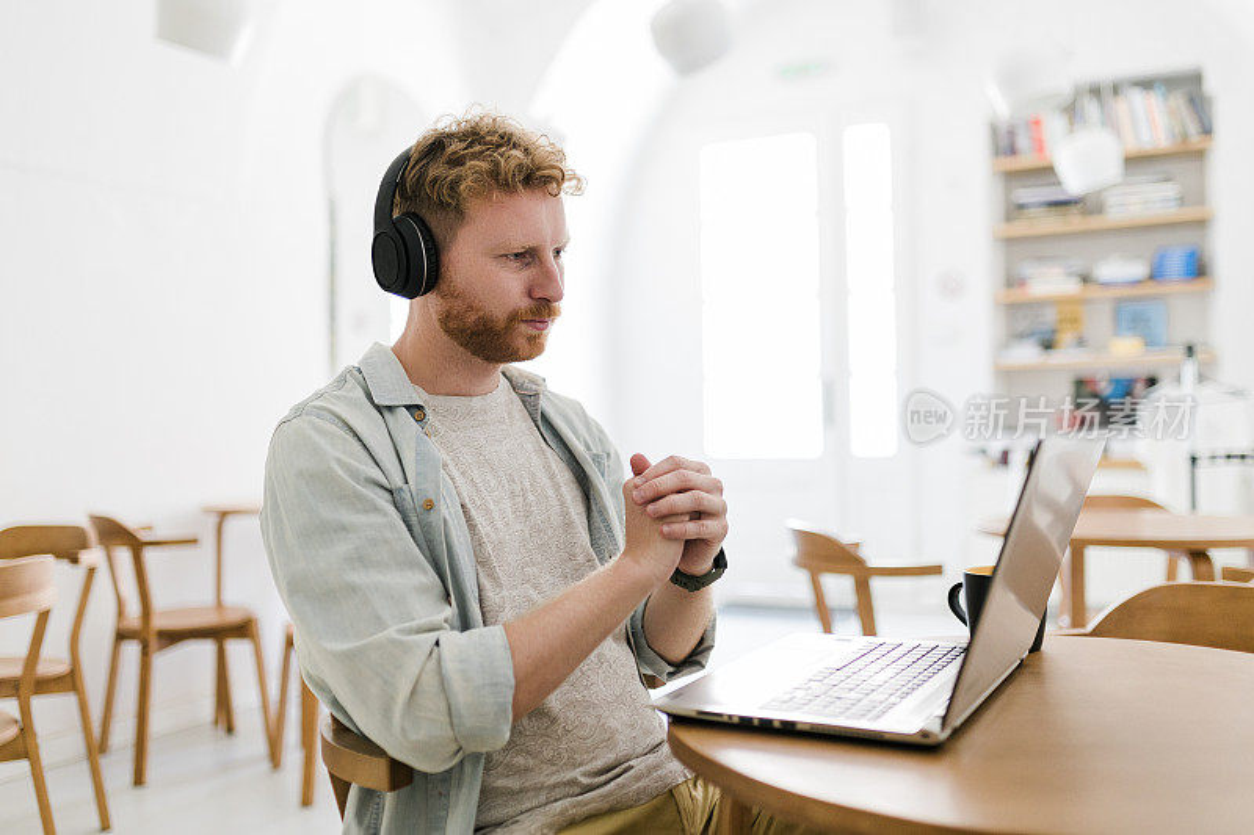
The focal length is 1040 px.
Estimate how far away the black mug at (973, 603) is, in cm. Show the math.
Endpoints: (955, 583), (1040, 650)
Real span ≈ 12.4 cm
Span in pixels = √((1040 − 955)² + (650 − 583)²) = 108 px
Distance = focal length × real span / span in pixels = 1040 × 12.4 / 108 = 119.4 cm
